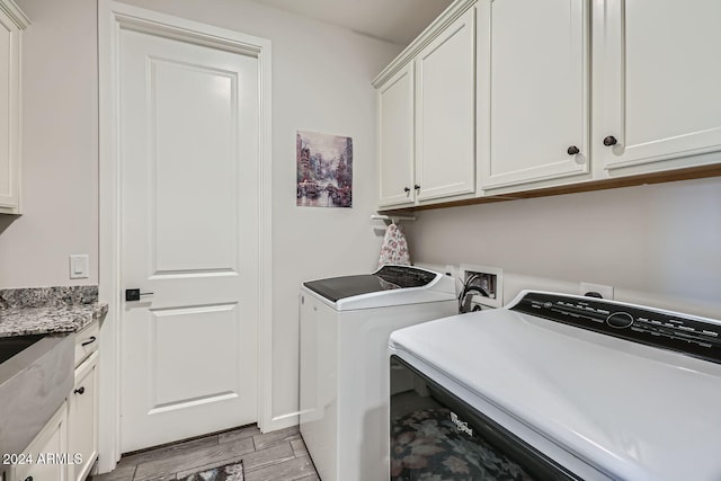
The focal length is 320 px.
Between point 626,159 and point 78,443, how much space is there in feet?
7.34

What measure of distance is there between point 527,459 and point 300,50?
7.44 ft

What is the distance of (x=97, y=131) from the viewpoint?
1609 mm

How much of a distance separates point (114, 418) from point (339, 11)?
2.63 meters

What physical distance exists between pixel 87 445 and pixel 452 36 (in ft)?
8.14

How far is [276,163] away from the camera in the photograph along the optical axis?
77.9 inches

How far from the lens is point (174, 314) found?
181cm

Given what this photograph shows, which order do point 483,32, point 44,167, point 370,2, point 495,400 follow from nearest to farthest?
point 495,400
point 483,32
point 44,167
point 370,2

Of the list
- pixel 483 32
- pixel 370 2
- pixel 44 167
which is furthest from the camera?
pixel 370 2

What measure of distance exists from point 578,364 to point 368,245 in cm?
156

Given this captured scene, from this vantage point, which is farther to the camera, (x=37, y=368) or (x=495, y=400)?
(x=37, y=368)

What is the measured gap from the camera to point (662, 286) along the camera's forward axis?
1.03m

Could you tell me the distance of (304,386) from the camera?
1.84m

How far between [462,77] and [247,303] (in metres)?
1.69

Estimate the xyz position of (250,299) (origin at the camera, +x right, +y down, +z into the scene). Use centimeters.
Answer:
(-68, 36, 196)

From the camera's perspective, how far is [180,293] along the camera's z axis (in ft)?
5.98

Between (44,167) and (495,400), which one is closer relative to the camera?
(495,400)

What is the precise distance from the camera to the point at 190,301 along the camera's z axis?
1844 millimetres

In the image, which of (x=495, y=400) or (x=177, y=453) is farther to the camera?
(x=177, y=453)

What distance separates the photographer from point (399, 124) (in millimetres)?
1938

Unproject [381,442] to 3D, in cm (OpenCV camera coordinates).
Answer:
(10, 92, 146)

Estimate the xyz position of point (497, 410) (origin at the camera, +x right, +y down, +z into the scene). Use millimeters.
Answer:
(300, 373, 697)

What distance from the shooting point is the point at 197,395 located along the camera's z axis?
187 cm
